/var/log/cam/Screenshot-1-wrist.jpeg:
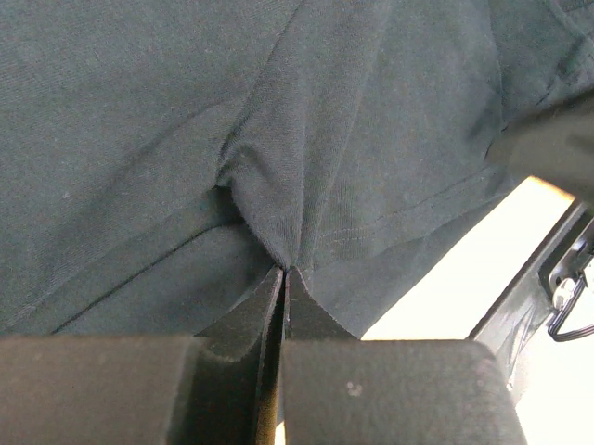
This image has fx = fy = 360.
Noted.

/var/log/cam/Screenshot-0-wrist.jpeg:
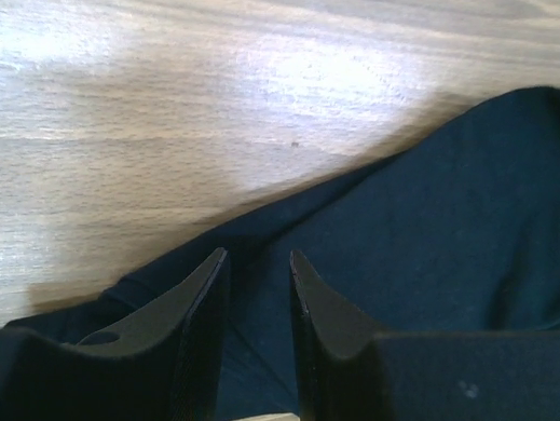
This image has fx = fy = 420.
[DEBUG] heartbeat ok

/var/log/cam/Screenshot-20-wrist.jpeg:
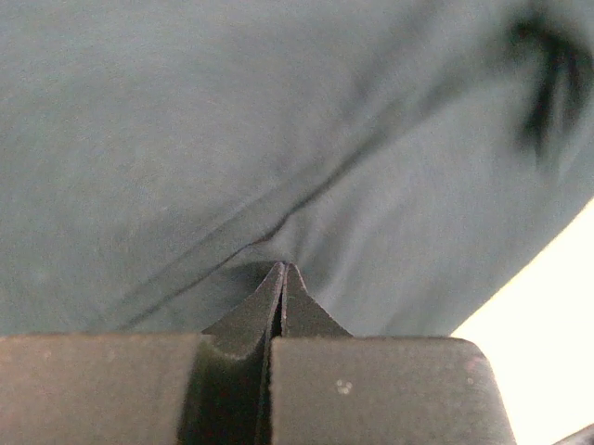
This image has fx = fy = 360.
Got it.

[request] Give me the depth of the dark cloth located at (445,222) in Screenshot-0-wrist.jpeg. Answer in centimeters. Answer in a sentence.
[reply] Relative to the camera, the dark cloth located at (445,222) in Screenshot-0-wrist.jpeg sits at a depth of 19.7cm.
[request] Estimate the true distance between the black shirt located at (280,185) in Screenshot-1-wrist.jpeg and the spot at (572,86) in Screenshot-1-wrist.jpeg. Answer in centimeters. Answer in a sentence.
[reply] The distance of the black shirt located at (280,185) in Screenshot-1-wrist.jpeg from the spot at (572,86) in Screenshot-1-wrist.jpeg is about 20.5cm.
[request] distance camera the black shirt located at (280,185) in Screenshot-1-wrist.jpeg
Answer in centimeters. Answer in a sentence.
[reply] The picture puts the black shirt located at (280,185) in Screenshot-1-wrist.jpeg at a depth of 13.8cm.
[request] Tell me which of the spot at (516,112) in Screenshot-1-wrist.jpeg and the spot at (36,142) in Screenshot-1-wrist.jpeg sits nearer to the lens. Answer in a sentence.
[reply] Between the spot at (36,142) in Screenshot-1-wrist.jpeg and the spot at (516,112) in Screenshot-1-wrist.jpeg, the nearer to the camera turns out to be the spot at (36,142) in Screenshot-1-wrist.jpeg.
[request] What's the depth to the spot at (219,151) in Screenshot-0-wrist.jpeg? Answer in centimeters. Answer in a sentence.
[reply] The estimated depth of the spot at (219,151) in Screenshot-0-wrist.jpeg from the camera is 16.5cm.
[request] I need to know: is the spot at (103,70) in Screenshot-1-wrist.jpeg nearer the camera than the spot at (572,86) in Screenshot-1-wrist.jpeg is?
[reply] yes
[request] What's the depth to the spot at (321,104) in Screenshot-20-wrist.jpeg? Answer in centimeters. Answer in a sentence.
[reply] The depth of the spot at (321,104) in Screenshot-20-wrist.jpeg is 13.8cm.
